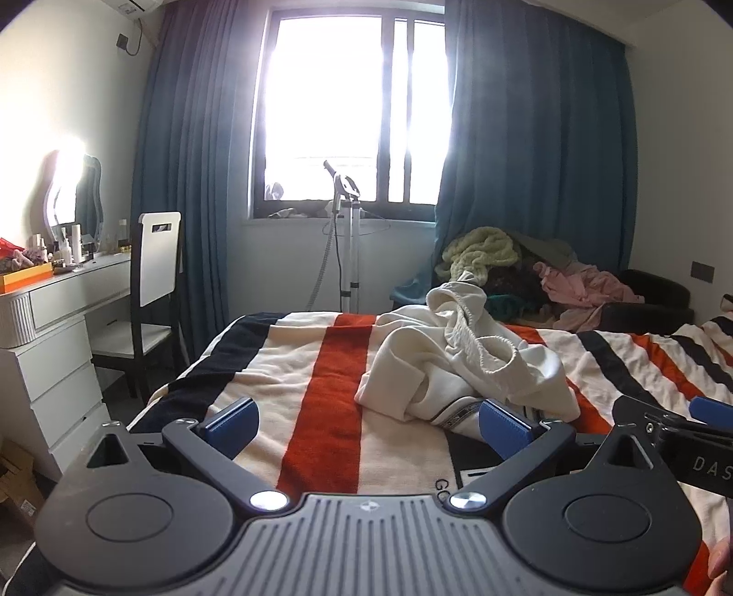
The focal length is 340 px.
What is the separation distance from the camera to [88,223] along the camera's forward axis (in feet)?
4.067

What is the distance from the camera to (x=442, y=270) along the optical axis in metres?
1.668

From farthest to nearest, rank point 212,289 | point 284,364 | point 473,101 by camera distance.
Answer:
point 212,289 > point 473,101 > point 284,364

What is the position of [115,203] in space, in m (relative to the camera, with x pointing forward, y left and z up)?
(1.476, 1.474, 0.666)

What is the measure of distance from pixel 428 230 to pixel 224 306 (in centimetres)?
122.4

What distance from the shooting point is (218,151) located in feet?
5.250

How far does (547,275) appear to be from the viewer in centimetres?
142.1

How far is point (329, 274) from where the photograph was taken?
1818 mm

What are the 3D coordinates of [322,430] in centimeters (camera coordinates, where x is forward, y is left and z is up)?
(42.4, 6.3, -14.4)

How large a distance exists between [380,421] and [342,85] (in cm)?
200.1

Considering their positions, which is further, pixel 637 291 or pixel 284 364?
pixel 637 291

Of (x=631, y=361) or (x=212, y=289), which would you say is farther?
(x=212, y=289)

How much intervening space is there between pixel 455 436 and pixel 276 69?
2228 millimetres

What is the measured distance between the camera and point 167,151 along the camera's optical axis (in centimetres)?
157.6

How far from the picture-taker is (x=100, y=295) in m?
0.999

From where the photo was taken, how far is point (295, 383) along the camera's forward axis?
0.519m

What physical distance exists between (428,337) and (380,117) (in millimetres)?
1747

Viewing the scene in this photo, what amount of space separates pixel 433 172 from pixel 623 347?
4.850 ft

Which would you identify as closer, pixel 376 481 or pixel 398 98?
pixel 376 481

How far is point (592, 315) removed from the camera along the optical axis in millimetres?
1263

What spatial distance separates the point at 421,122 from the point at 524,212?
0.791m

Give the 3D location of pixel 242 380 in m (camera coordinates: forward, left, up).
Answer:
(0.485, 0.194, -0.093)

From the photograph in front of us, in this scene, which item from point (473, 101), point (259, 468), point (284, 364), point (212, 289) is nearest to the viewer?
point (259, 468)
